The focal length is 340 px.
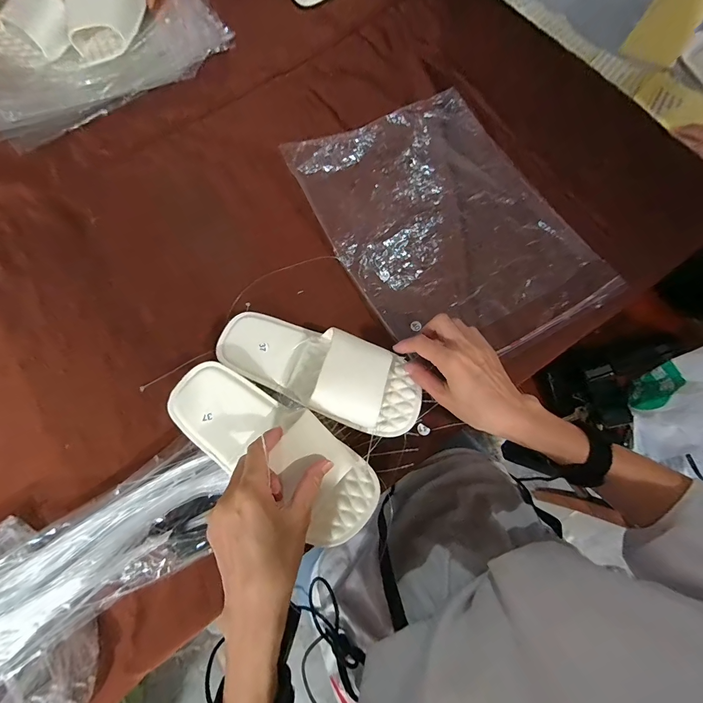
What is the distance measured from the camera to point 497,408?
31.2 centimetres

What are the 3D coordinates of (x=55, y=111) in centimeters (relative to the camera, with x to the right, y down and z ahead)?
(-42.4, -34.3, 48.1)

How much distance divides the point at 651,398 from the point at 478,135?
1.983 ft

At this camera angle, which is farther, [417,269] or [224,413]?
[417,269]

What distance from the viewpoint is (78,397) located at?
39.7 cm

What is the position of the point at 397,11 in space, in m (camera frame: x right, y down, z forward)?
(0.079, -0.585, 0.578)

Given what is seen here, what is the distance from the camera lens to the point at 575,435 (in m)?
0.314

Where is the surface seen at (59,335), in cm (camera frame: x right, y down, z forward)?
(-36.0, -1.9, 41.5)

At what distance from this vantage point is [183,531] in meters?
0.343

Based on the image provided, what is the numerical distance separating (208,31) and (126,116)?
0.190 meters

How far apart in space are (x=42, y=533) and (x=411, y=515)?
0.431 m

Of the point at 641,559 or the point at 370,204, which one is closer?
the point at 641,559

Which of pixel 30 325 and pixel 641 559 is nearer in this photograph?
pixel 641 559

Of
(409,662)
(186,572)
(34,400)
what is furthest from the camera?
(34,400)

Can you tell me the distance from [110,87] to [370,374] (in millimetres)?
589

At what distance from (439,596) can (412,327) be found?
12.51 inches

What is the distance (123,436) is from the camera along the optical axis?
0.385 m

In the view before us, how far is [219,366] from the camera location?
354 millimetres

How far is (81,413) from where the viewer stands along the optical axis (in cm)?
39.2

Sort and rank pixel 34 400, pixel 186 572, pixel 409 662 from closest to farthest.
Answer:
1. pixel 409 662
2. pixel 186 572
3. pixel 34 400

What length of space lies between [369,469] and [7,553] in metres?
0.371

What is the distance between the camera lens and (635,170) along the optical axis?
0.567 meters

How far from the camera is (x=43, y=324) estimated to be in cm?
41.9
